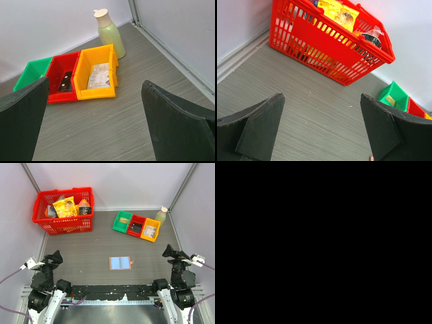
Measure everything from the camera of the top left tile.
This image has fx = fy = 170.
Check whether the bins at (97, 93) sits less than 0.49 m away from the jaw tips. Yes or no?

Yes.

